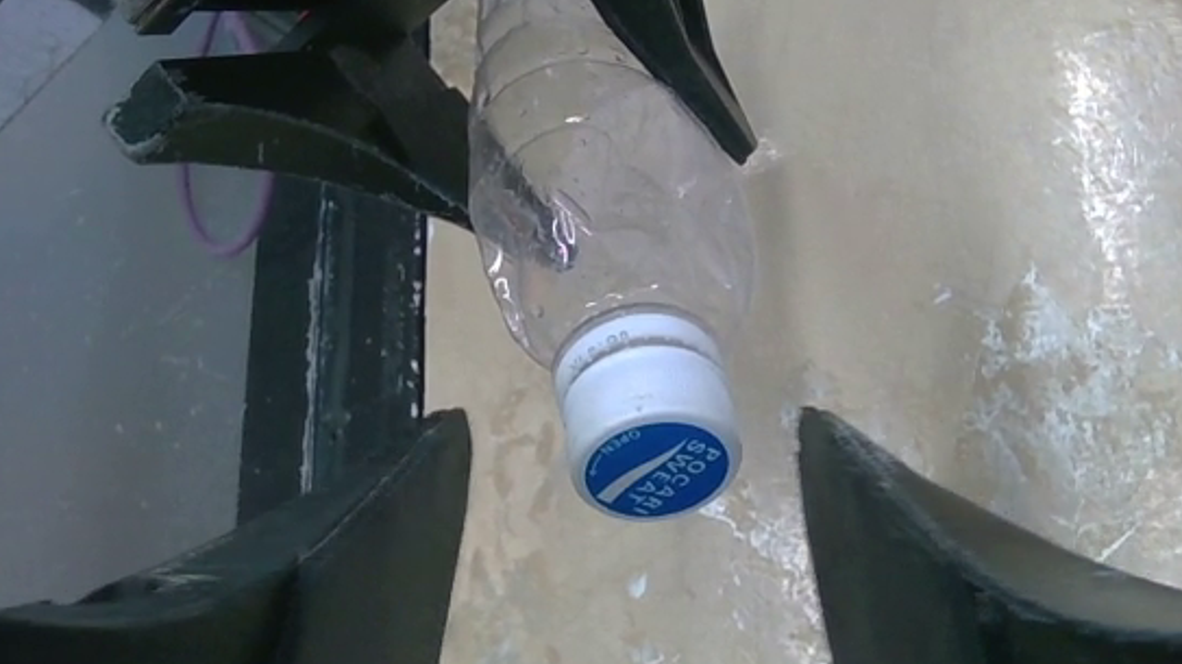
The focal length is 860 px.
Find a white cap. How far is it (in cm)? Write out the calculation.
Location: (647, 406)
Endpoints: (627, 315), (667, 515)
Size in pixels = √((667 - 627)² + (515 - 315)²) = 204 px
Actual size ≈ 3.5 cm
Distance from the camera = focal length · actual size / size in pixels = 860 · 3.5 / 204 = 14.8 cm
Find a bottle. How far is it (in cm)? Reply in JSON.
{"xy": [608, 203], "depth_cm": 16.5}
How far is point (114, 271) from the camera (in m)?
0.518
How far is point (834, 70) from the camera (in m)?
0.351
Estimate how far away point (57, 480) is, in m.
0.503
